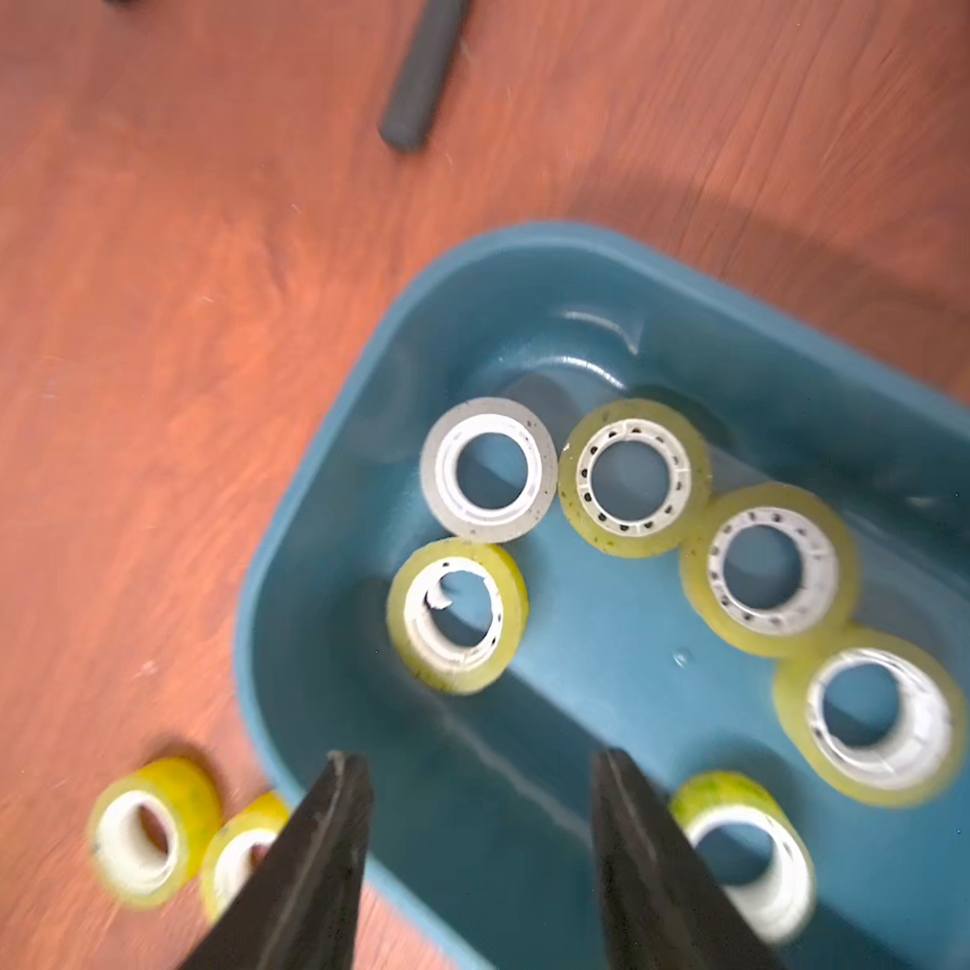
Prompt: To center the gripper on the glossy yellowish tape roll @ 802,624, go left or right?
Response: Right.

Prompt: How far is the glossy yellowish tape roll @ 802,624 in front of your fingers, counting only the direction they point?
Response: 6.5 cm.

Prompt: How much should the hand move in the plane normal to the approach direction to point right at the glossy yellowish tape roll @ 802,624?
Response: 9.2 cm to the right and 2.1 cm down.

